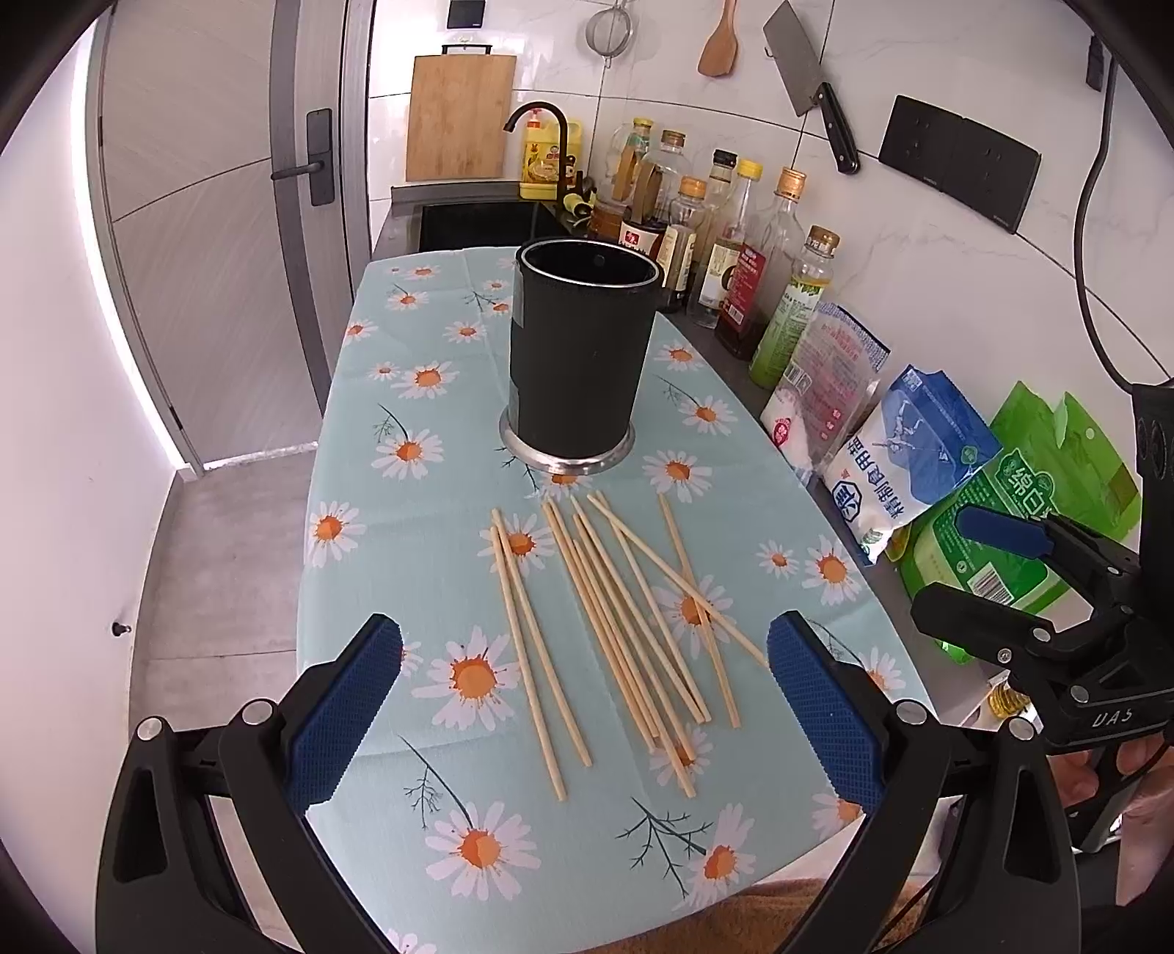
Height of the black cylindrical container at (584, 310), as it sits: 16 centimetres
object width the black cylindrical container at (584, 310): 10 centimetres
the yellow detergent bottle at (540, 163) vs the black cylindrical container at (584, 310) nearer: the black cylindrical container
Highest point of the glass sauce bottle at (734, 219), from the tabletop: 23 centimetres
